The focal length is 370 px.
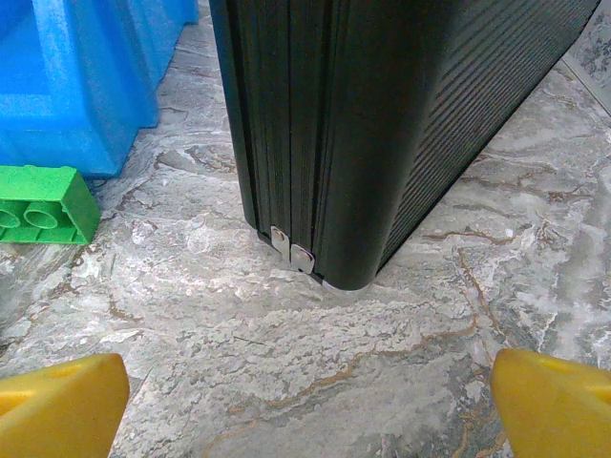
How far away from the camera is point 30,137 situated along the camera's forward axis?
16.4 cm

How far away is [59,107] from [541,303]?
22.4cm

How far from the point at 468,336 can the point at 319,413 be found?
0.230 ft

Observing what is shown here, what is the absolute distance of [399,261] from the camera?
17.7 centimetres

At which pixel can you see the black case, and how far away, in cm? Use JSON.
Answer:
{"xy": [383, 114], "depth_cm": 8.3}

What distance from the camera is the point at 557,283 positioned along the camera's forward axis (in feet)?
0.567

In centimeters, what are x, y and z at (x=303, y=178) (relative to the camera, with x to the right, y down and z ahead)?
(-0.1, -1.5, 11.4)

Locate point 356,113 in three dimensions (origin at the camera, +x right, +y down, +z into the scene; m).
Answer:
(0.011, -0.027, 0.085)

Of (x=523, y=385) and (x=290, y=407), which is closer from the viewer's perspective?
(x=523, y=385)

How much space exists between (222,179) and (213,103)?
0.236 feet

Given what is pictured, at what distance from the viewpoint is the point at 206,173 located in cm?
20.8

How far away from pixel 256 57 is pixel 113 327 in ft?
0.405

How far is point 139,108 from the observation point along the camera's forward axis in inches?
8.35

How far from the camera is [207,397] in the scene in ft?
0.455

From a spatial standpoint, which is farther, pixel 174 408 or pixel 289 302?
pixel 289 302

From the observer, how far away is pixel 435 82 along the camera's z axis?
80mm

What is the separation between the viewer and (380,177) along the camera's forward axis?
0.321ft
